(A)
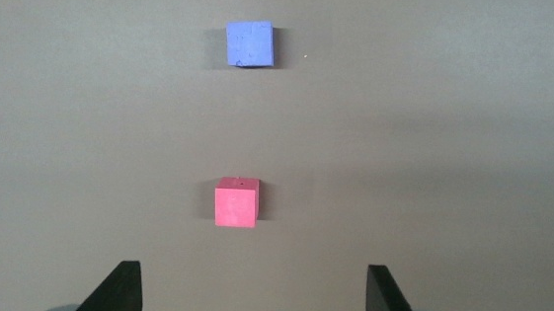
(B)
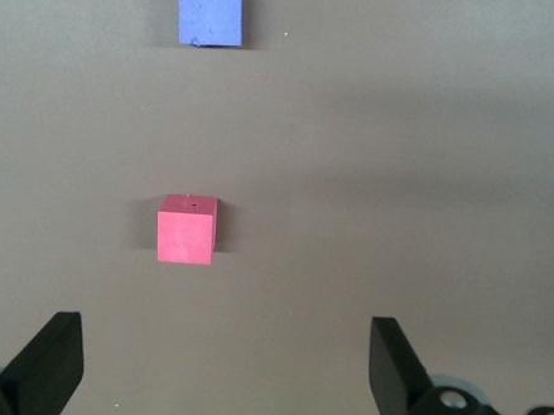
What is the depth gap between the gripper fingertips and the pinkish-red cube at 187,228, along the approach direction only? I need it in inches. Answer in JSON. {"value_in": 14.5}
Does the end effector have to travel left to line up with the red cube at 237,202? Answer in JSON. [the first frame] {"value": true}
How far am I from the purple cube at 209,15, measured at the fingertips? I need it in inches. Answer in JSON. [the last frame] {"value_in": 15.1}
